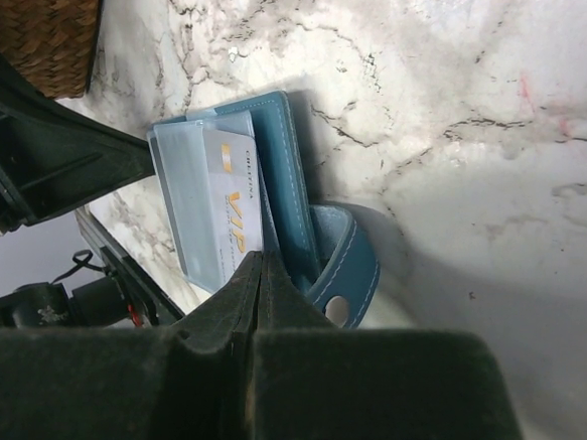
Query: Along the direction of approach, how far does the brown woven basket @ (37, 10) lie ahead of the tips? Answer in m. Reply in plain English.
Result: Depth-wise, along the approach, the brown woven basket @ (37, 10) lies in front of the fingers by 0.171 metres.
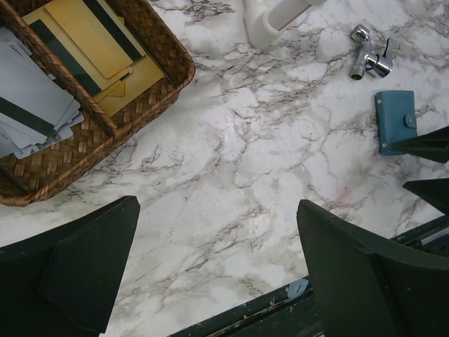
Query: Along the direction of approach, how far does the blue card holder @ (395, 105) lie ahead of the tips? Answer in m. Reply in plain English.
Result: Depth-wise, along the approach, the blue card holder @ (395, 105) lies in front of the fingers by 0.287 metres.
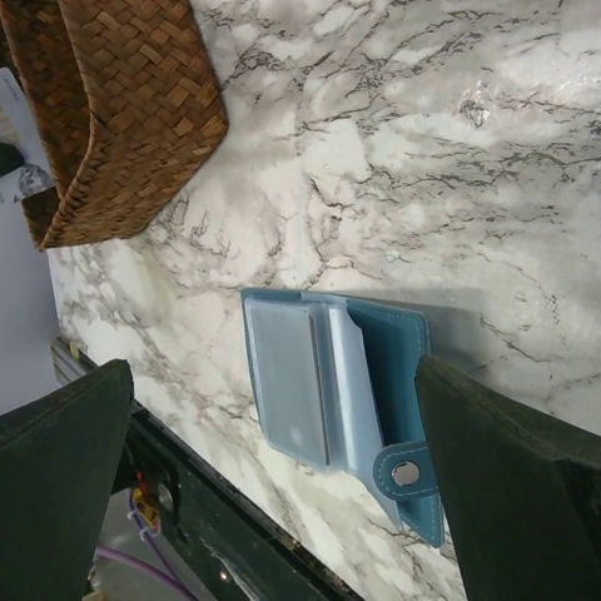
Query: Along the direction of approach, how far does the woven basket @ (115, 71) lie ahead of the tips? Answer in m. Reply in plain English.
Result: Depth-wise, along the approach, the woven basket @ (115, 71) lies in front of the fingers by 0.175 metres.
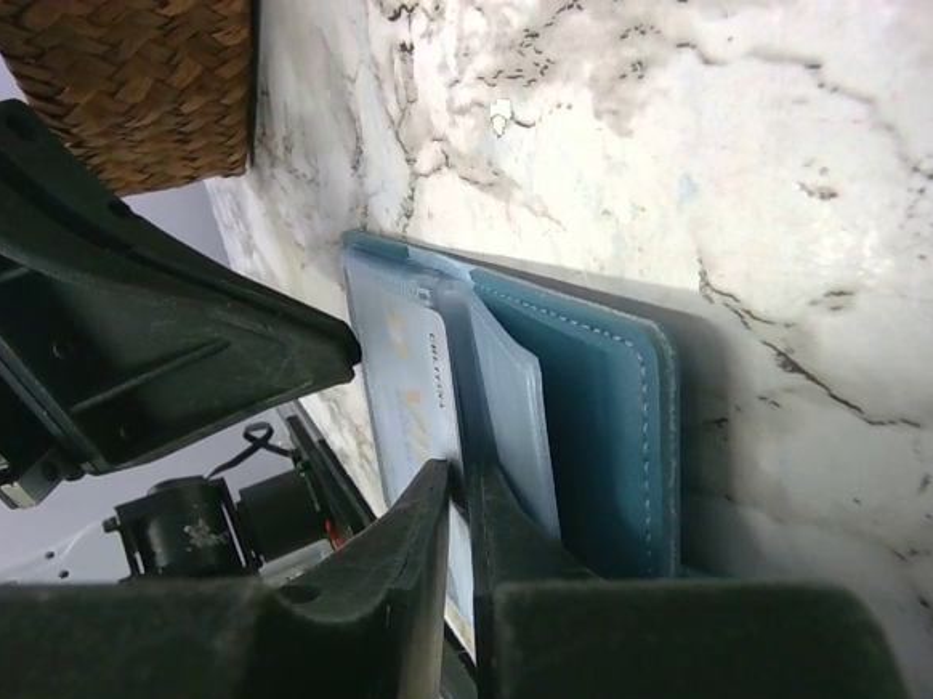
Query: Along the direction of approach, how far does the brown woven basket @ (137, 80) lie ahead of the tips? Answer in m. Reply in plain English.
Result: Depth-wise, along the approach, the brown woven basket @ (137, 80) lies in front of the fingers by 0.152 metres.
